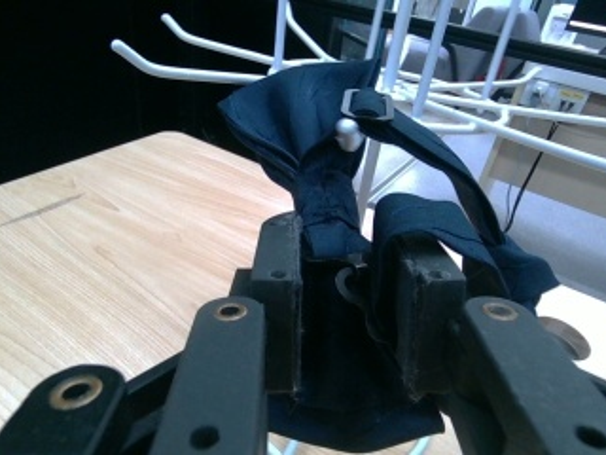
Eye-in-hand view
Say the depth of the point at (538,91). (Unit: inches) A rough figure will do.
48in
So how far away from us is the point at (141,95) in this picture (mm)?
1312mm
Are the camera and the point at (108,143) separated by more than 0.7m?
yep
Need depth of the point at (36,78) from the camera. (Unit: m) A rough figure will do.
1.04m
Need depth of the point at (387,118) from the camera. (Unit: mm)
106mm
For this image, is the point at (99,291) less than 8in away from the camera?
nope
